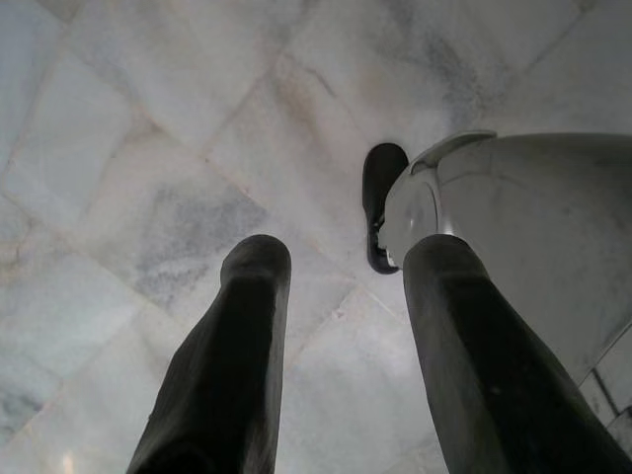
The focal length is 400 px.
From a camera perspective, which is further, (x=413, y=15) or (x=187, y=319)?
(x=187, y=319)

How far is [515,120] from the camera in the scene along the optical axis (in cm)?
55.8

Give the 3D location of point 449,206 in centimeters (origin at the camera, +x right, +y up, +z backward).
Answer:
(7.0, 1.5, -21.4)

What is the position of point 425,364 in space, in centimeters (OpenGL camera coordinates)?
(2.4, -2.9, -8.8)

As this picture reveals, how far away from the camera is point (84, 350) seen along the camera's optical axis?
0.67 metres

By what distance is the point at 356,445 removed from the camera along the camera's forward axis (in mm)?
661

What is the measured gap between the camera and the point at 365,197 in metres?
0.58

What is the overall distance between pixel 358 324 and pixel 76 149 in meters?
0.51

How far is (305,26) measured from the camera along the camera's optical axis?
1.826 feet

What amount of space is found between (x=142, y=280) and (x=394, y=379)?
43.6 centimetres

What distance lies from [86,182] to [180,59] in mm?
239

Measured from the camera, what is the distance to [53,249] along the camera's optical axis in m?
0.64

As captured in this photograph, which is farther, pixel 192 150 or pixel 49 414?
pixel 49 414

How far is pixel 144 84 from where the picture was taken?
0.58 meters

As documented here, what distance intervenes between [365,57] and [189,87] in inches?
10.22

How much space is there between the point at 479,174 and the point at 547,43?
0.49 m

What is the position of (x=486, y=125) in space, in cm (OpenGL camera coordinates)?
(23.8, 15.5, -56.2)

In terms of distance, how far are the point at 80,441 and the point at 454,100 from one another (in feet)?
2.78

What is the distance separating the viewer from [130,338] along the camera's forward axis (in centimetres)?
65.7

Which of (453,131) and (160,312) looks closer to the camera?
(453,131)

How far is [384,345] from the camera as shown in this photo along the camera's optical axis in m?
0.63
